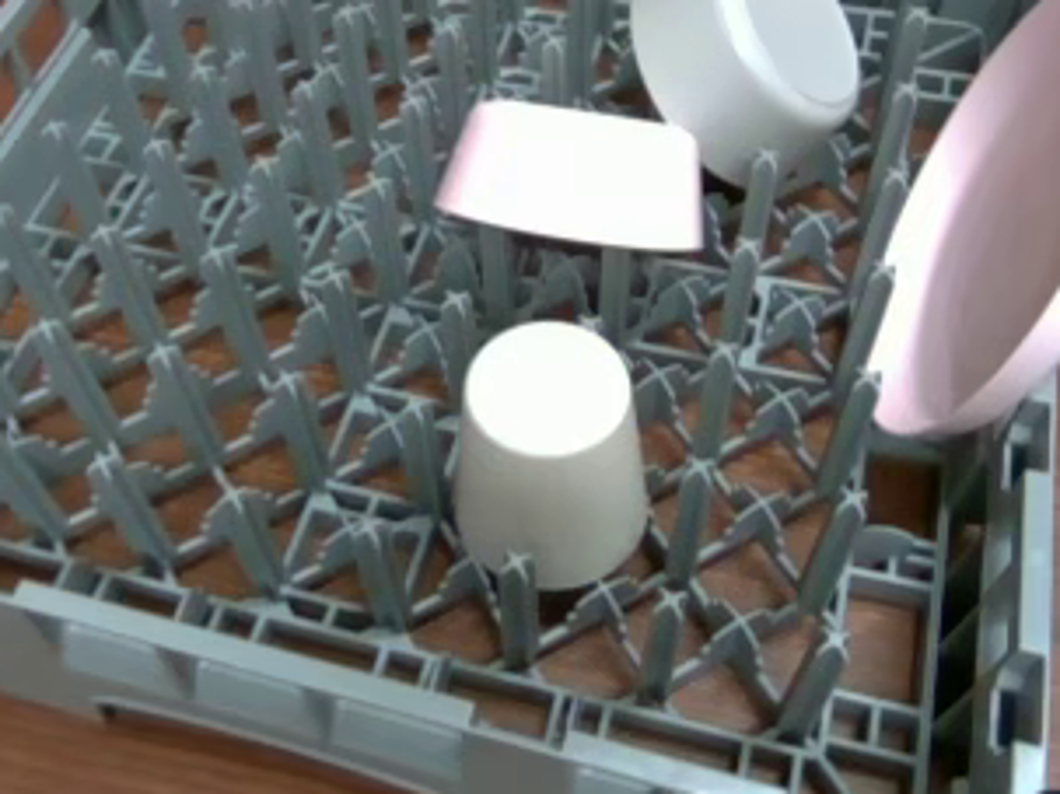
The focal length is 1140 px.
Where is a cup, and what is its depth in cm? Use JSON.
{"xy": [550, 487], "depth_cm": 39.0}
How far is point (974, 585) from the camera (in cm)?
42.8
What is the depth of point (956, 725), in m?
0.393
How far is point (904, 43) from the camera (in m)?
0.593
